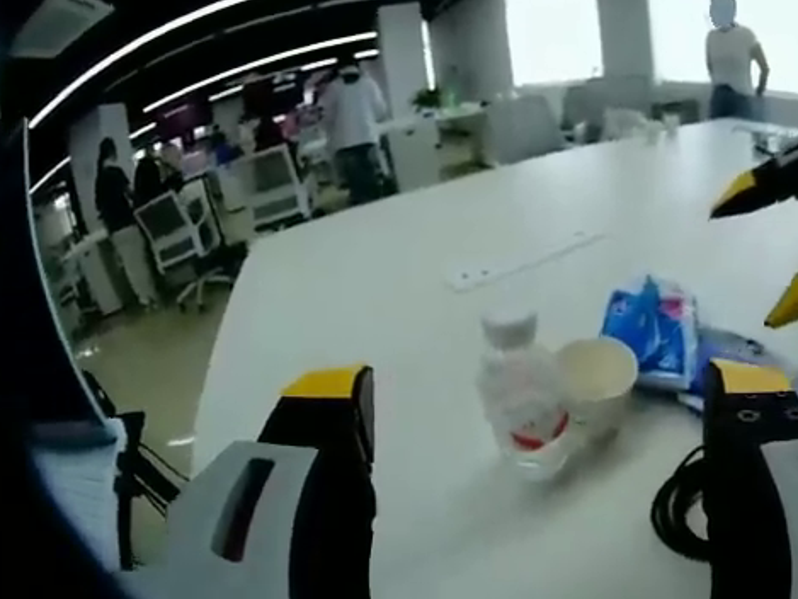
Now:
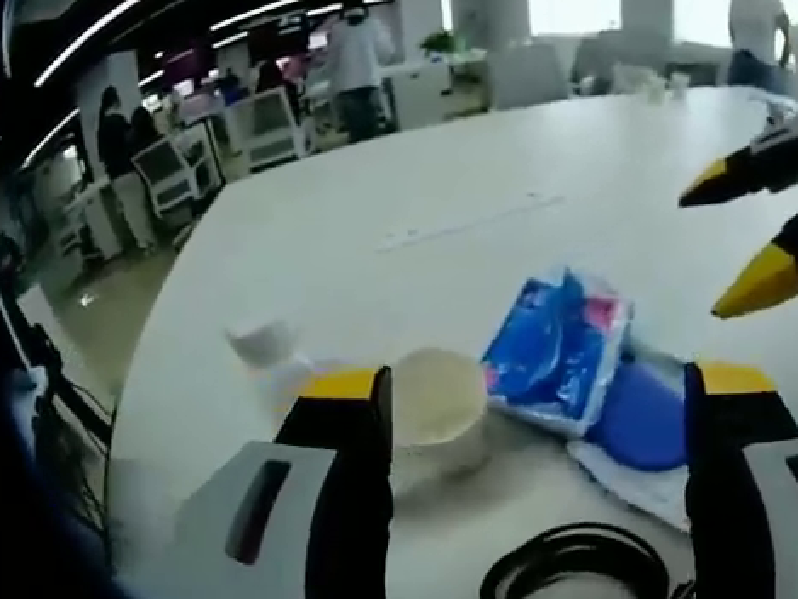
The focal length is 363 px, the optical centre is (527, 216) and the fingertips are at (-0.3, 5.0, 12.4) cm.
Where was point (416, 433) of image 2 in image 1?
[589, 392]
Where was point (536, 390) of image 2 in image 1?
[649, 362]
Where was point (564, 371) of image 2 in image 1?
[661, 349]
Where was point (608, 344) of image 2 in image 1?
[685, 327]
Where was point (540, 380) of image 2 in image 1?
[650, 354]
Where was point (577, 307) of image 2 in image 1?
[658, 304]
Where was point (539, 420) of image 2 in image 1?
[654, 383]
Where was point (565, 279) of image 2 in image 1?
[646, 285]
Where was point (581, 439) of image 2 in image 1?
[686, 391]
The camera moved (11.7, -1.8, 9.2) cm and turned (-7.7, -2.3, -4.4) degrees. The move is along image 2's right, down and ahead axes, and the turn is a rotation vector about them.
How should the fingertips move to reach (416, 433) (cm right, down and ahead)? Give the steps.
In image 1: (589, 392)
Lens distortion: too large to triangulate
Depth by eye: about 20.3 cm
Right of the camera: about -7.5 cm
Down from the camera: about 14.5 cm
Offset = (right, down, depth) - fingertips = (-7.5, 14.5, 20.3) - (-0.3, 5.0, 12.4) = (-7.2, 9.5, 7.9) cm
Between the fingers? no
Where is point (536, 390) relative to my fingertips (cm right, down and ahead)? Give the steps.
In image 1: (649, 362)
Lens distortion: too large to triangulate
Depth by eye: about 24.0 cm
Right of the camera: about 0.7 cm
Down from the camera: about 12.6 cm
Offset = (right, down, depth) - fingertips = (0.7, 12.6, 24.0) - (-0.3, 5.0, 12.4) = (1.0, 7.6, 11.6) cm
Between the fingers? no
